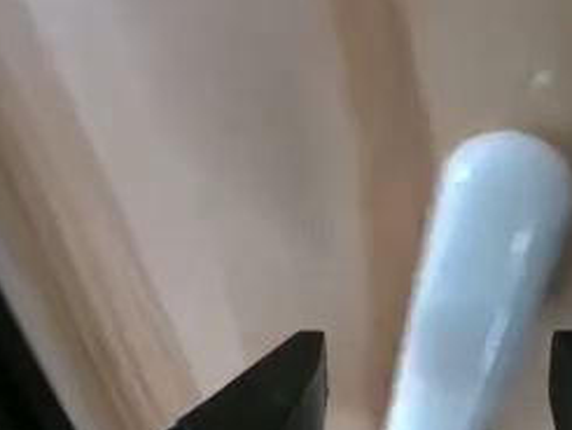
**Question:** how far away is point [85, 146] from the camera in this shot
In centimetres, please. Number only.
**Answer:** 12.4

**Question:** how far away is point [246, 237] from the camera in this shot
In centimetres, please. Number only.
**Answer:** 12.0

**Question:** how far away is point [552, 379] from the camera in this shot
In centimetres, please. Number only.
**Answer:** 10.3

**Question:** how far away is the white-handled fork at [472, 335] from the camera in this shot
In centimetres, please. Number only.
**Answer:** 10.5

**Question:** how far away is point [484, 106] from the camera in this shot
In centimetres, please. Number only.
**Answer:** 9.4

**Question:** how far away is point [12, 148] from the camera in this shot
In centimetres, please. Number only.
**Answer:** 13.0

